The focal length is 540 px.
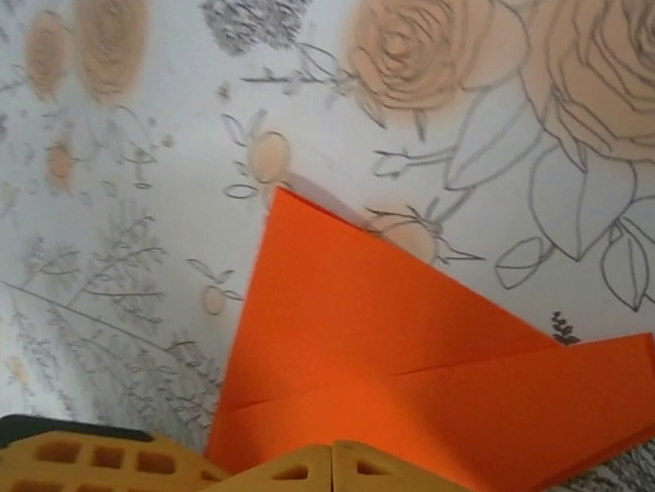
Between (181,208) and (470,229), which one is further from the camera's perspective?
(181,208)

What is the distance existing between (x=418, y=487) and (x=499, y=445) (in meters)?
0.03

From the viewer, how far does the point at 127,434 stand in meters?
0.15

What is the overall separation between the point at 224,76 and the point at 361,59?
0.04m

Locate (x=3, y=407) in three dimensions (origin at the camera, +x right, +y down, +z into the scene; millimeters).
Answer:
(-153, 76, 252)

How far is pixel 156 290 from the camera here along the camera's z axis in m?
0.16

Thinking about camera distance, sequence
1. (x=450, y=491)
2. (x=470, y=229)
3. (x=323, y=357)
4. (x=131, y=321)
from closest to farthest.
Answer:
(x=450, y=491)
(x=470, y=229)
(x=323, y=357)
(x=131, y=321)

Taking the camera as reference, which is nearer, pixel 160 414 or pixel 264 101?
pixel 264 101

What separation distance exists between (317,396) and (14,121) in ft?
0.56

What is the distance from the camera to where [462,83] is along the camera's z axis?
95mm

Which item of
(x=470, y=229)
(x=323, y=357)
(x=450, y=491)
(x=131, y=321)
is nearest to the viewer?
(x=450, y=491)

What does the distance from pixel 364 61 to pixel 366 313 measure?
50mm

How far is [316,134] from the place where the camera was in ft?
0.38

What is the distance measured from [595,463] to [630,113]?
0.05 m

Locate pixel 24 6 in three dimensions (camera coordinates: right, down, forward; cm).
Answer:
(-10.8, -8.6, 19.7)

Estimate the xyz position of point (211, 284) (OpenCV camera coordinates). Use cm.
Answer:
(-3.1, 1.0, 14.3)

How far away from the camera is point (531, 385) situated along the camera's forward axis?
9.0 cm

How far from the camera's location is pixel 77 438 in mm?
138

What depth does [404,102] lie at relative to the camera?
0.335ft

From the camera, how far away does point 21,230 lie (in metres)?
0.22

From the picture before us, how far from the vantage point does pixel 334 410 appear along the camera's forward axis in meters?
0.12

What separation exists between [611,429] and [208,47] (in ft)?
0.39

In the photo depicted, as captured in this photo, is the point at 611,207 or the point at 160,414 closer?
the point at 611,207
